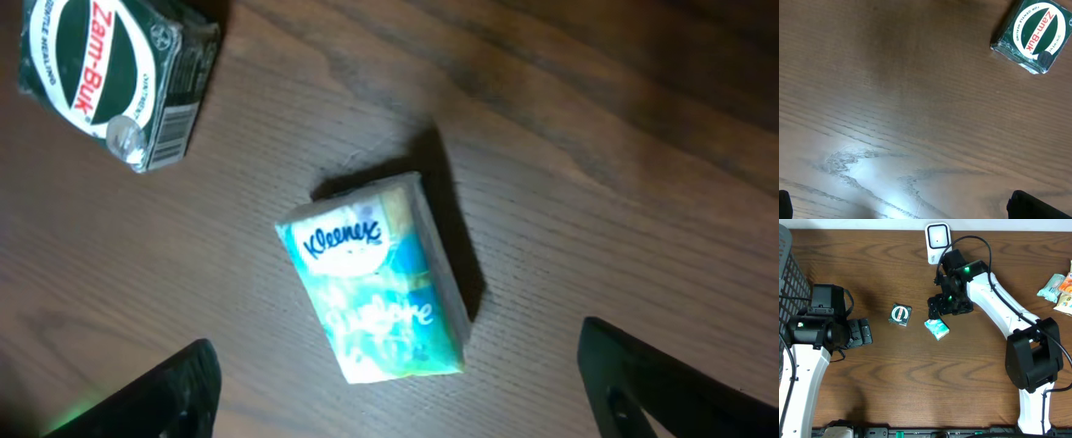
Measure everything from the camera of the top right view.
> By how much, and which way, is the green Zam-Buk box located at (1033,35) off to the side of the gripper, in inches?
5.4 inches right
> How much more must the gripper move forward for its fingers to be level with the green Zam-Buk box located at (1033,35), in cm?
17.2 centimetres
